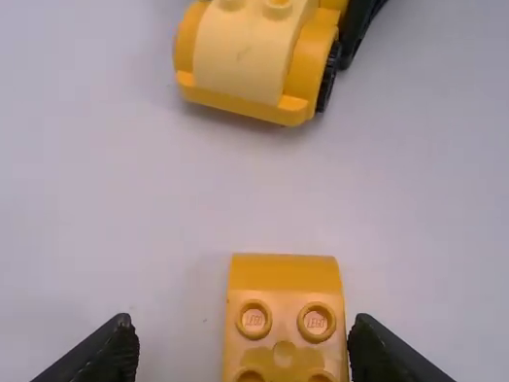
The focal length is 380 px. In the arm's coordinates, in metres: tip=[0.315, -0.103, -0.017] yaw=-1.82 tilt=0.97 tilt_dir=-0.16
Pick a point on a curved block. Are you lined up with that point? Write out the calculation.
Curved block: at (284, 353)
Going straight down, the gripper lands at: (241, 336)
Gap right in the image ≈ 0.010 m
Gap up in the image ≈ -0.005 m
Image right, in the arm's axes = (cos(yaw), sin(yaw)) = (cos(-1.82), sin(-1.82)) = (-0.247, -0.969)
Image up, in the arm's axes = (-sin(yaw), cos(yaw)) = (0.969, -0.247)
Move = gap right × image right + gap up × image up = 0.010 × (-0.247, -0.969) + (-0.005) × (0.969, -0.247) = (-0.007, -0.008) m
Goal = tip + move = (0.315, -0.103) + (-0.007, -0.008) = (0.308, -0.111) m
Length of the move = √((-0.007)² + (-0.008)²) = 0.011 m
Lined up (within 0.02 m)? 0.011 < 0.02, so yes
